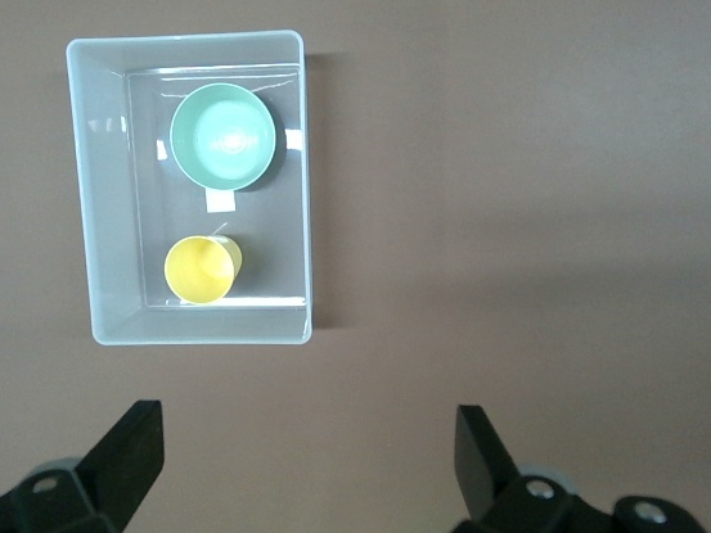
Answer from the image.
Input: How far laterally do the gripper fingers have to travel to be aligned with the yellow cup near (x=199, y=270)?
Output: 15.4 centimeters to the left.
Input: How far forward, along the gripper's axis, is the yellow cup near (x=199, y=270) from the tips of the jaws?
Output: 40.8 centimeters.
